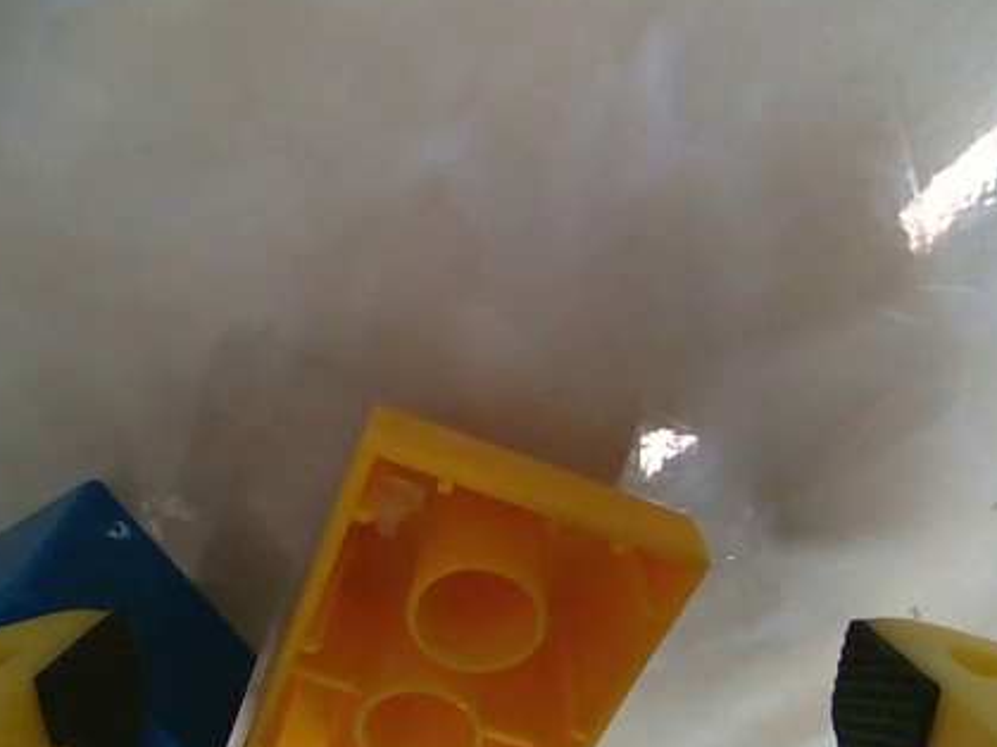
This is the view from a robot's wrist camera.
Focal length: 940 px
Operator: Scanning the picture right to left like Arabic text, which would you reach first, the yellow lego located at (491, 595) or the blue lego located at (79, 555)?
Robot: the yellow lego
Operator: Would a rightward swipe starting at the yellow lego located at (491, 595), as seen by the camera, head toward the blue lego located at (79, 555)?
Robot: no
